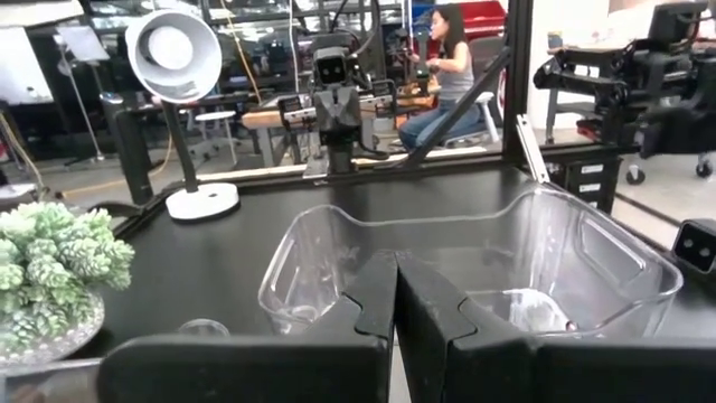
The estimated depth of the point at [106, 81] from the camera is 3155 mm.
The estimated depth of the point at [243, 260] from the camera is 429 mm.
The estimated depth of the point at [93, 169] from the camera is 3153 mm.
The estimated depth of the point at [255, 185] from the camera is 661 mm.
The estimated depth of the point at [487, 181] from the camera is 591 mm.
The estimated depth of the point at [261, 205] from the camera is 577 mm.
